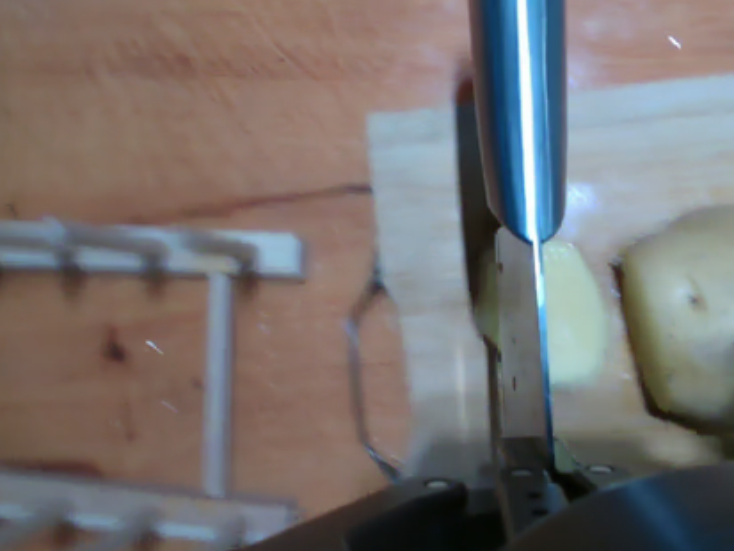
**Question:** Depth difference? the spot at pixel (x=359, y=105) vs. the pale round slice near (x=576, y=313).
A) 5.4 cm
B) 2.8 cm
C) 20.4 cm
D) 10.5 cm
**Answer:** A

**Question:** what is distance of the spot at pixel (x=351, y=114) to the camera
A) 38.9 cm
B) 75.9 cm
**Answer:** A

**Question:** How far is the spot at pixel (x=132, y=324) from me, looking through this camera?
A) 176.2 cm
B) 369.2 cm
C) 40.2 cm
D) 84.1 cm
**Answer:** C

